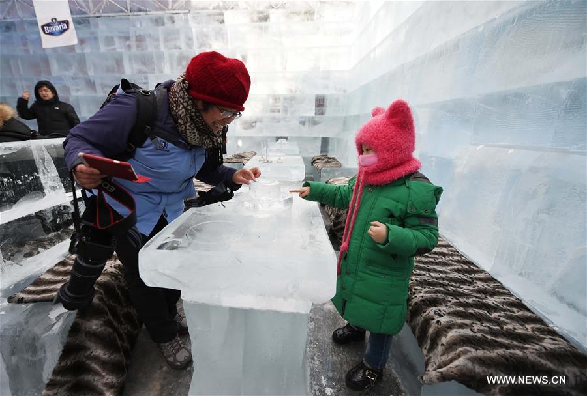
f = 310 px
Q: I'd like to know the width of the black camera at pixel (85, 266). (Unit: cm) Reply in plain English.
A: Best guess: 13.0 centimetres.
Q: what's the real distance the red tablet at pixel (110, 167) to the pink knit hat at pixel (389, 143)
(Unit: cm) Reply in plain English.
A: Best guess: 83.5 centimetres.
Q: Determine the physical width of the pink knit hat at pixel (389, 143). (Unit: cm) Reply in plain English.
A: Something like 20.3 centimetres.
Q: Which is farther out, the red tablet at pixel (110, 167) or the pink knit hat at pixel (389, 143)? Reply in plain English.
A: The pink knit hat is farther.
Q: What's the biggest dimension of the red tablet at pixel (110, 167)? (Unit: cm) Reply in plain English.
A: It comes to about 17.9 centimetres.
